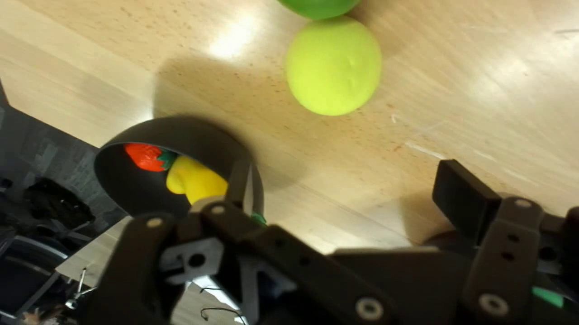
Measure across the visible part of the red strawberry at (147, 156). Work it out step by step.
True size ~ 4.5 cm
Opposite edges: (126, 152), (172, 162)
Size in pixels = sqrt((172 - 126)**2 + (162 - 152)**2) = 47 px
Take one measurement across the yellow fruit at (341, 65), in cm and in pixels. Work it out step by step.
True size ~ 5.9 cm
Opposite edges: (286, 75), (382, 59)
Size in pixels = sqrt((382 - 286)**2 + (75 - 59)**2) = 97 px
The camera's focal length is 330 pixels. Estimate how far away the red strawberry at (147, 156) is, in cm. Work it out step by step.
Depth = focal length * true size / size in pixels = 330 * 4.5 / 47 = 31.6 cm
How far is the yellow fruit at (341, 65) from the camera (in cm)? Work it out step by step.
Depth = focal length * true size / size in pixels = 330 * 5.9 / 97 = 20.1 cm
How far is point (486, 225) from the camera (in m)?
0.121
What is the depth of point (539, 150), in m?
0.234
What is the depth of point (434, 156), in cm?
26.4
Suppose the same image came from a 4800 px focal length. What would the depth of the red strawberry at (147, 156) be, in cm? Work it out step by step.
Depth = focal length * true size / size in pixels = 4800 * 4.5 / 47 = 459.6 cm
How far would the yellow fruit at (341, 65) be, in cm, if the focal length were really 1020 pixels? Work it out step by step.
Depth = focal length * true size / size in pixels = 1020 * 5.9 / 97 = 62.0 cm
